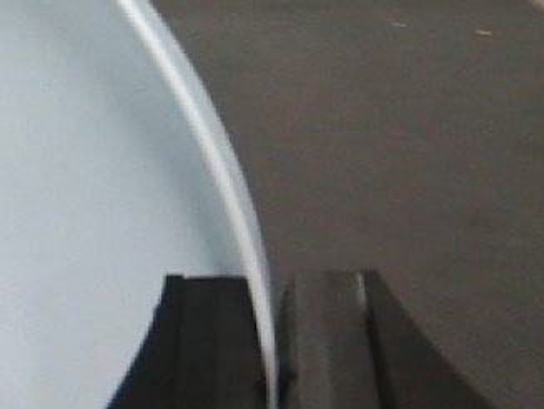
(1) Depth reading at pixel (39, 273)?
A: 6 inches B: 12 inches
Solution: A: 6 inches
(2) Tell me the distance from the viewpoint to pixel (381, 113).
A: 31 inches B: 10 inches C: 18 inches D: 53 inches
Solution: A: 31 inches
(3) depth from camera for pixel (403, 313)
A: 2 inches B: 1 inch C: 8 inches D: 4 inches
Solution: D: 4 inches
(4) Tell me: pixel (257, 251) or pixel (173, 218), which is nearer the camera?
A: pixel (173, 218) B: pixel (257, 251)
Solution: B: pixel (257, 251)
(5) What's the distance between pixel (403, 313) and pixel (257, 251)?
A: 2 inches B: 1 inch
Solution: B: 1 inch
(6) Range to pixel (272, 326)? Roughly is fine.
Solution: 4 inches
